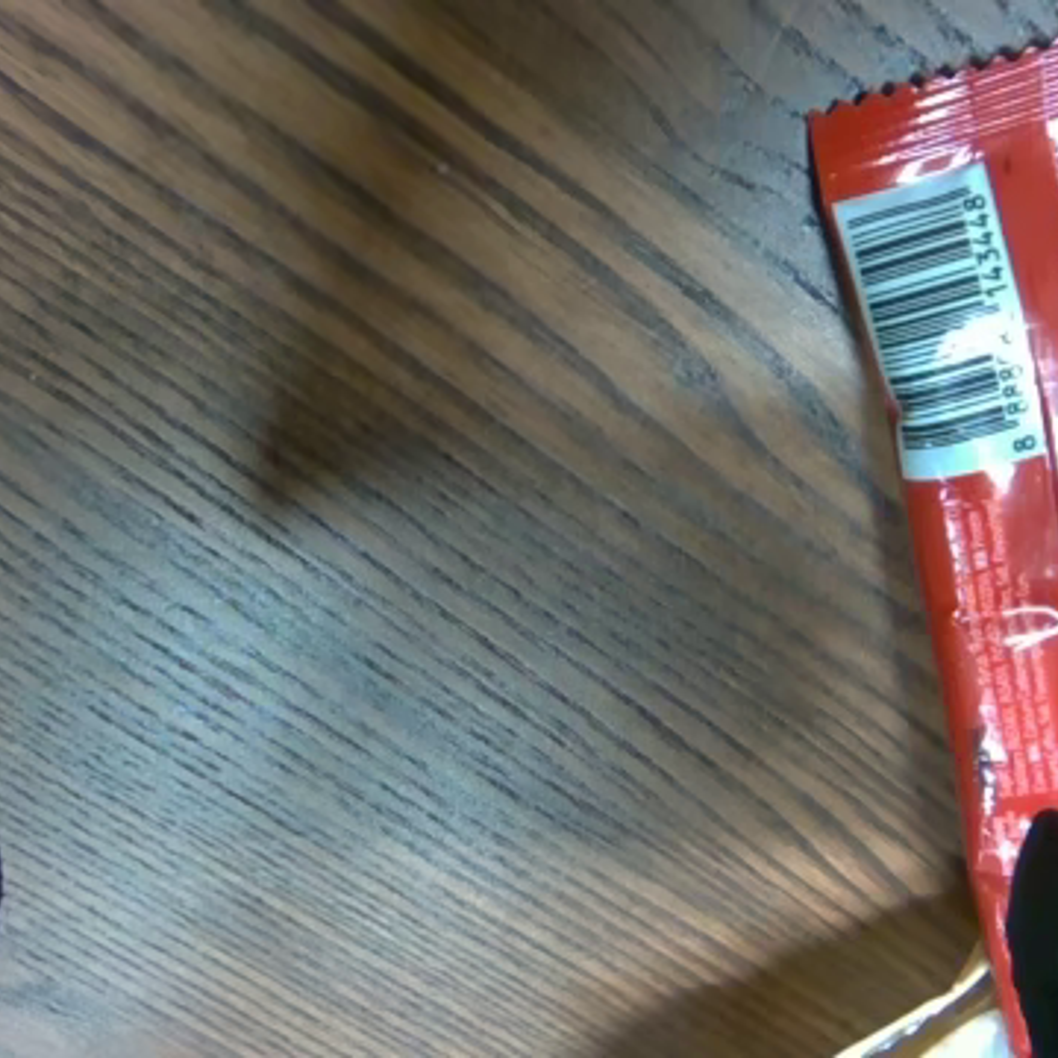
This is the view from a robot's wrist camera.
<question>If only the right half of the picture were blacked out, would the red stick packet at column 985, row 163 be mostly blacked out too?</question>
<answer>Yes.</answer>
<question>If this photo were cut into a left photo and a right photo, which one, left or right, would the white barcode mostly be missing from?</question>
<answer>Left.</answer>
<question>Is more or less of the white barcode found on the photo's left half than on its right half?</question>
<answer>Less.</answer>
